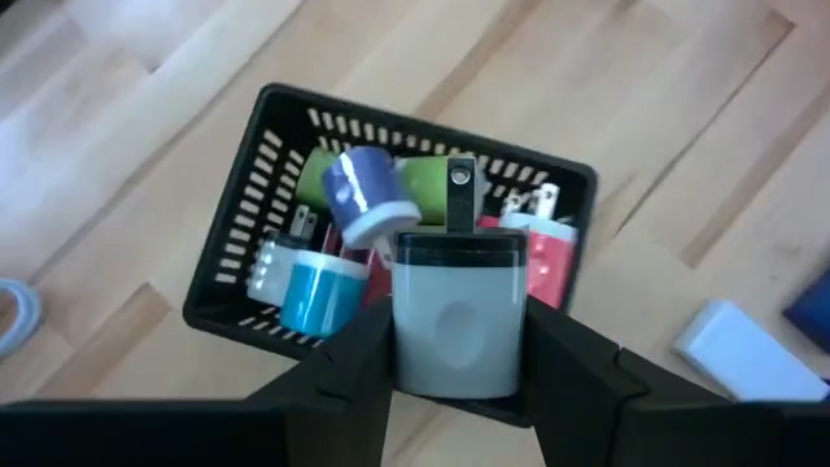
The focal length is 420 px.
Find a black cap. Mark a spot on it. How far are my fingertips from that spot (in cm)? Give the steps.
Where the fingertips would meet: at (457, 311), depth ≈ 11.0 cm
Black cap: at (494, 247), depth ≈ 8.5 cm
Forward = object depth - fingertip depth = 8.5 - 11.0 = -2.5 cm
Right of the fingertips ≈ 0.5 cm
Down from the fingertips ≈ -1.7 cm
Straight-line distance = sqrt(forward^2 + right^2 + down^2) = sqrt((-2.5)^2 + 0.5^2 + (-1.7)^2) = 3.1 cm
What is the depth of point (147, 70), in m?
0.25
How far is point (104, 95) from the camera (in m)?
0.25
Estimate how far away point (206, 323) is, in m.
0.18
